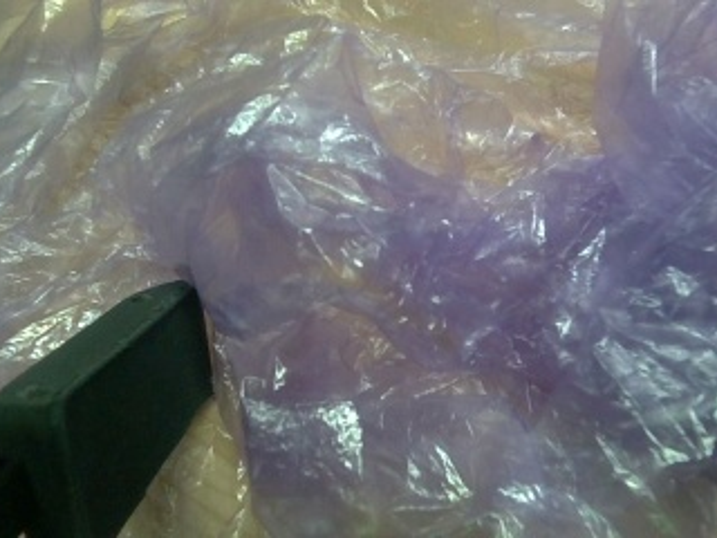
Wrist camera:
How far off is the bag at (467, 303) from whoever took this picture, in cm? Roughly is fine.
9 cm

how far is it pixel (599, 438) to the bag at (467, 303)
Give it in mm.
30 mm

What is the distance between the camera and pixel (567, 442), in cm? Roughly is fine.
7 cm

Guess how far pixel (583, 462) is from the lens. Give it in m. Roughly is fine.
0.07 m

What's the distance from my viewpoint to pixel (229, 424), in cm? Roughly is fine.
9 cm

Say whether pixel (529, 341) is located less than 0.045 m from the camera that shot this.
no

